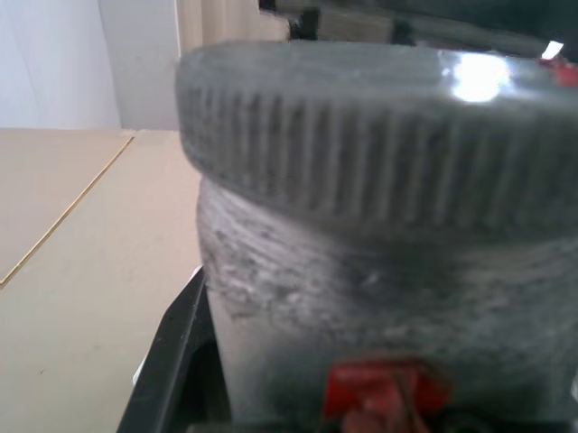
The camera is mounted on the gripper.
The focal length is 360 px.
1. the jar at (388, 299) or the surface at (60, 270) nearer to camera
The jar at (388, 299) is in front.
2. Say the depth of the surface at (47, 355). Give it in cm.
23.3 centimeters or so.
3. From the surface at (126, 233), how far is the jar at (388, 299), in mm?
roughly 353 millimeters
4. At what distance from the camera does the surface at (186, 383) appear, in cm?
6.2 centimeters or so.
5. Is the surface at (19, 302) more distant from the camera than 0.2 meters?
Yes
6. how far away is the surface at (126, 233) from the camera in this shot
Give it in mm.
Estimated at 361 millimeters.
